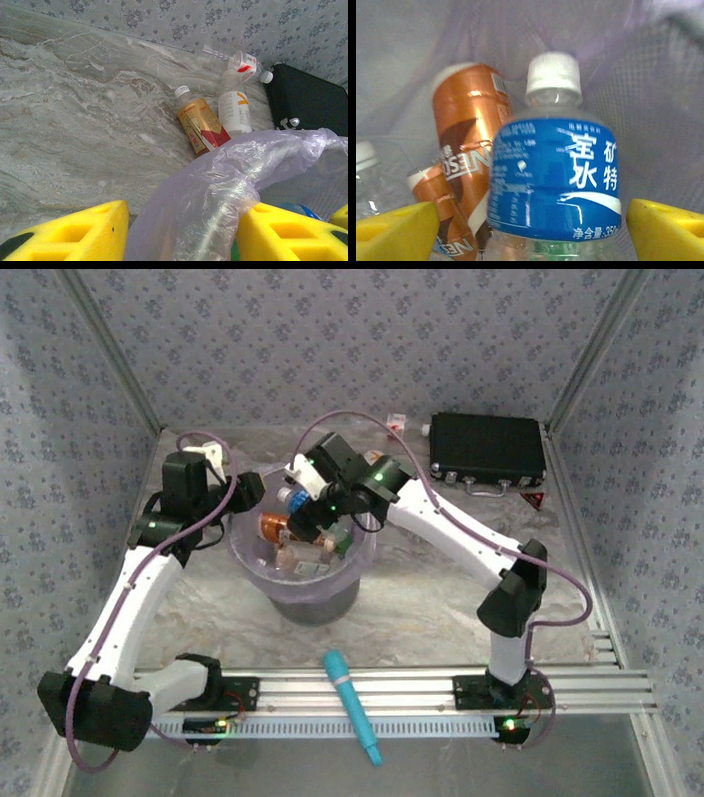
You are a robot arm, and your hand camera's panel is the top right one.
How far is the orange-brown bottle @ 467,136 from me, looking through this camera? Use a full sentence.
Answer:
The orange-brown bottle @ 467,136 is at a depth of 12.8 centimetres.
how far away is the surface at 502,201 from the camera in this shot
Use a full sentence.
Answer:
The estimated depth of the surface at 502,201 from the camera is 8.3 centimetres.
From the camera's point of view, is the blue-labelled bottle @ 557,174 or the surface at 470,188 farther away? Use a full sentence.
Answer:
For the surface at 470,188 versus the blue-labelled bottle @ 557,174, the deeper object is the surface at 470,188.
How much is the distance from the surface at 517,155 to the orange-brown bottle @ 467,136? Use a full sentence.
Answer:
Going straight from the surface at 517,155 to the orange-brown bottle @ 467,136 covers 5.4 centimetres.
